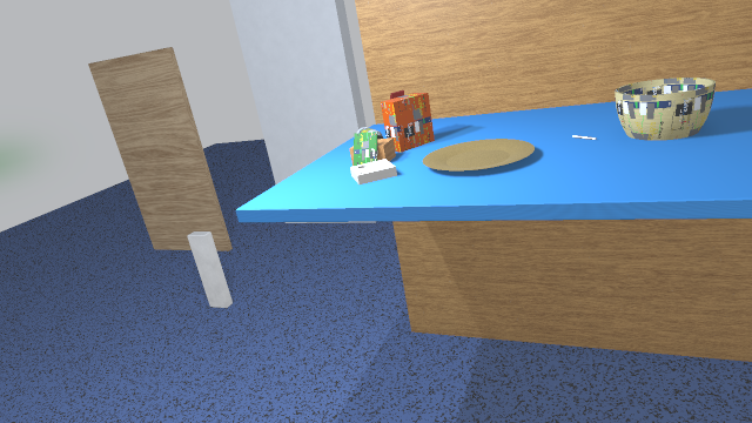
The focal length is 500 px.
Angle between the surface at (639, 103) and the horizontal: 87 degrees
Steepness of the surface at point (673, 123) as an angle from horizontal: 73 degrees
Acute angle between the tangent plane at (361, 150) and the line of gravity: 29 degrees
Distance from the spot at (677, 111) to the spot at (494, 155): 342 mm
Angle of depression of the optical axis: 20 degrees
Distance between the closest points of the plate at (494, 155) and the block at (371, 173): 58 mm
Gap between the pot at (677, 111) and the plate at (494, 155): 180 mm
